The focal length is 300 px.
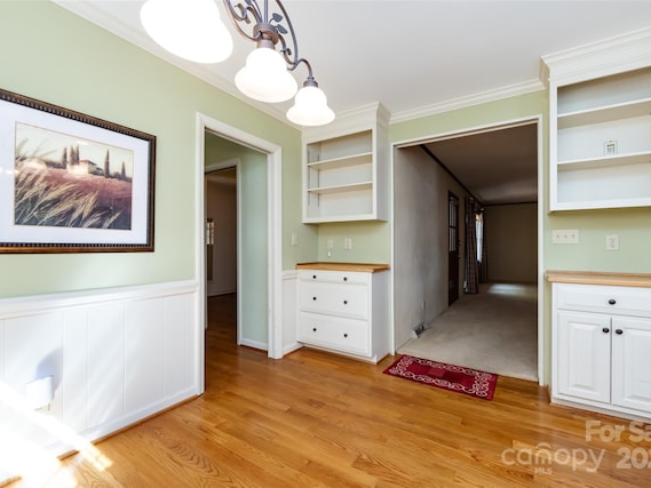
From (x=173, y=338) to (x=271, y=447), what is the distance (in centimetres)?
96

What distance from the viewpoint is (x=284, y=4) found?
162 cm

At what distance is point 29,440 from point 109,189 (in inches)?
50.7

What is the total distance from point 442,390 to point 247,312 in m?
2.08

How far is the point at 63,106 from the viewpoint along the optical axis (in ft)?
5.25

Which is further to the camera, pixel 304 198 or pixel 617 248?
pixel 304 198

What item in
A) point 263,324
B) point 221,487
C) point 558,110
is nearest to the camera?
point 221,487

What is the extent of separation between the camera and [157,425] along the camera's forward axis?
6.05 feet

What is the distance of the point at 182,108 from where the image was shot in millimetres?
2137

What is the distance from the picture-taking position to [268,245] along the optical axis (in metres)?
2.98

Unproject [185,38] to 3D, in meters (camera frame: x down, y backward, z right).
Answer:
(-0.60, -0.88, -0.40)

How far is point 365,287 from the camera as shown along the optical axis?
2.68 m

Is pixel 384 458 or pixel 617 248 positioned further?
pixel 617 248

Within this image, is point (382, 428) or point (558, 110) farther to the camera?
point (558, 110)

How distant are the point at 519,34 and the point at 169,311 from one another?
2.84m

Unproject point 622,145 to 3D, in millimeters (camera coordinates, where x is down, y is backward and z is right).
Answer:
(-693, -2027, 2099)

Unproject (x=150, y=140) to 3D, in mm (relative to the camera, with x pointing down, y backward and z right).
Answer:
(-656, -1937, -1099)

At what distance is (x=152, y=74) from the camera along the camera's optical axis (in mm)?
1979

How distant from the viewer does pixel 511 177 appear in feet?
18.5

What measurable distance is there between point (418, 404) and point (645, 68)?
2648 mm

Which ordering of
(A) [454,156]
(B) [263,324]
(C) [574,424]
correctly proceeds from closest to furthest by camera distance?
(C) [574,424] → (B) [263,324] → (A) [454,156]

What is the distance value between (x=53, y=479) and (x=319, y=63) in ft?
9.07

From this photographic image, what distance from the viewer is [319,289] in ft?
9.72
